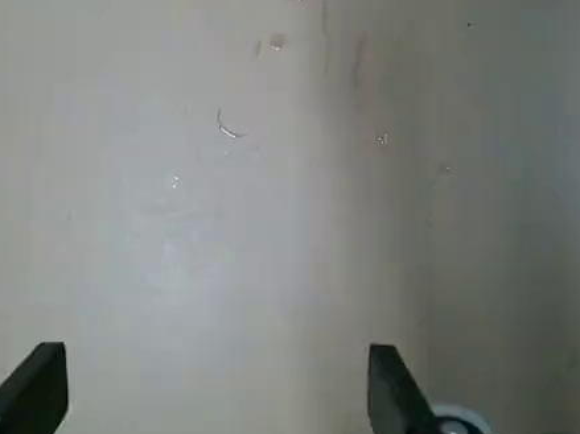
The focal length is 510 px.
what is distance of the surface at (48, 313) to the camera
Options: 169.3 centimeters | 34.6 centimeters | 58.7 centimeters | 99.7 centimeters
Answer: 58.7 centimeters
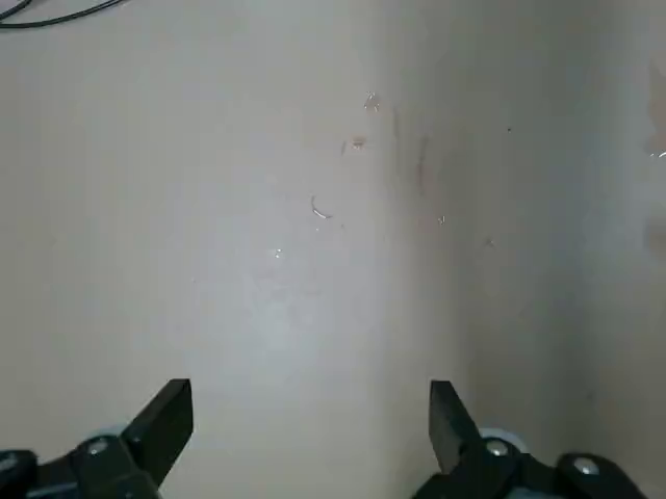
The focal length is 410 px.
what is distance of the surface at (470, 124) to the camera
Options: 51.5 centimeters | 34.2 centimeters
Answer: 51.5 centimeters
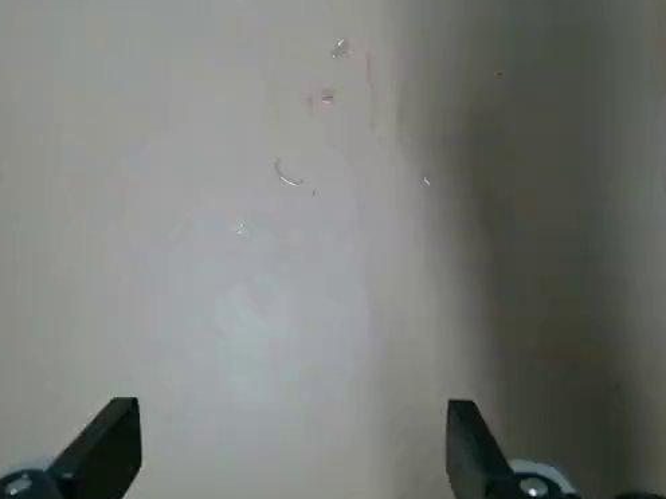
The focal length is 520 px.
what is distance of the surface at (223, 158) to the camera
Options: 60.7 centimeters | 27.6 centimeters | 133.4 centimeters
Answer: 60.7 centimeters
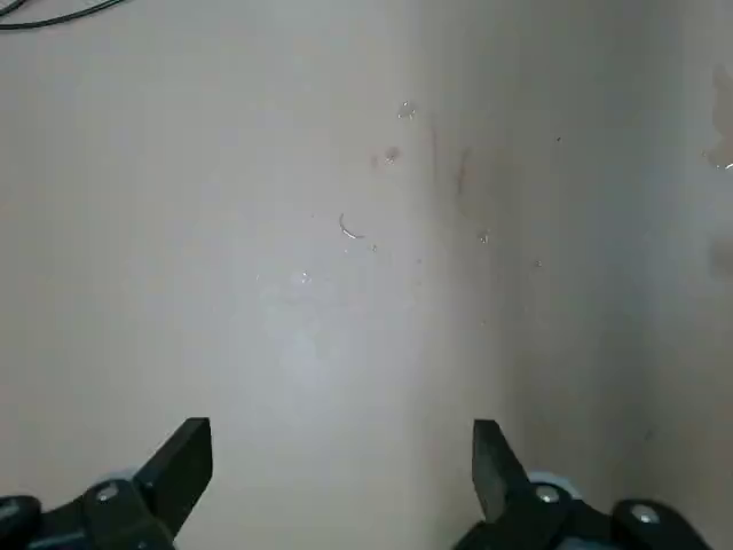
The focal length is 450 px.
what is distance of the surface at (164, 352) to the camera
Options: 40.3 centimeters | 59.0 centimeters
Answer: 59.0 centimeters
